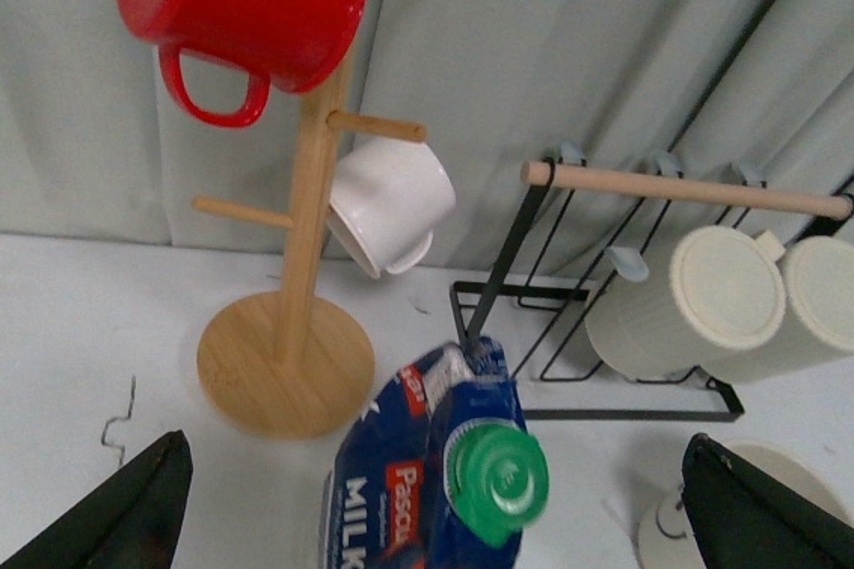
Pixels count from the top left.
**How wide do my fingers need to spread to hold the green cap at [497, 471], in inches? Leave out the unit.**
1.3

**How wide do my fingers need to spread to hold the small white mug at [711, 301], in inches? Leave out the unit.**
2.7

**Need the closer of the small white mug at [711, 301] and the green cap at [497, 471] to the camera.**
green cap

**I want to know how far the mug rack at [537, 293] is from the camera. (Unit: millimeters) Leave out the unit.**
532

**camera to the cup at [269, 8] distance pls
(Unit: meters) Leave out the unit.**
0.206

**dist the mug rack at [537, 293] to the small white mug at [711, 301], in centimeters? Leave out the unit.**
20.1

